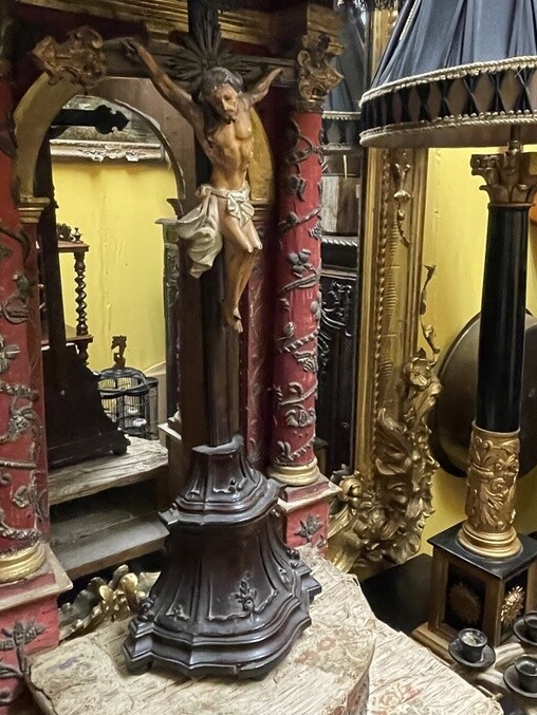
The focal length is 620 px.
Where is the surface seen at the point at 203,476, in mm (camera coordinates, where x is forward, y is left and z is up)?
(728, 75, -134)

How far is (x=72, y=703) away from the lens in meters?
0.66

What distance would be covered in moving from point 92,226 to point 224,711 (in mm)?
605

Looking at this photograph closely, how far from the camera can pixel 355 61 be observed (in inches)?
42.1

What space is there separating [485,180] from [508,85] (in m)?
0.27

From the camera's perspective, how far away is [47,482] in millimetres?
779

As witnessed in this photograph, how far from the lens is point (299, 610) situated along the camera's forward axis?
0.77 meters

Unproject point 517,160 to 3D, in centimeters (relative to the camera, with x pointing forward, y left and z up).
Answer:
(94, -39, 31)

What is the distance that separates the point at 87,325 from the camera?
882mm

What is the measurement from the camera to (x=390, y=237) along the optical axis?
112cm

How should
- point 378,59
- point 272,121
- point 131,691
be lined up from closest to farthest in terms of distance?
point 131,691 → point 272,121 → point 378,59

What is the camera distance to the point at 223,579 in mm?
734

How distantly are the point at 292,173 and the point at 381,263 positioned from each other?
1.17 feet

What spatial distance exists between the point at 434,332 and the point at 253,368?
0.56 metres

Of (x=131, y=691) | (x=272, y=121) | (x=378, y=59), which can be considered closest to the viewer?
(x=131, y=691)

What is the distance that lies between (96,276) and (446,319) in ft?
2.58

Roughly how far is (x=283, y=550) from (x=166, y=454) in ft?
0.83

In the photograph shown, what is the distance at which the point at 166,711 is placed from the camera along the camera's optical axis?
66 centimetres

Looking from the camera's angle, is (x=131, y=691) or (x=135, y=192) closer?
(x=131, y=691)

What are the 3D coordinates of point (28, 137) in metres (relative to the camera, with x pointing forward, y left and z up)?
(0.66, 0.26, 0.24)

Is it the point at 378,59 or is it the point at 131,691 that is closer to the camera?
the point at 131,691

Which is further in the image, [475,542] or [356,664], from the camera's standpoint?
[475,542]

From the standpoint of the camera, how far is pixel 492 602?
1064mm
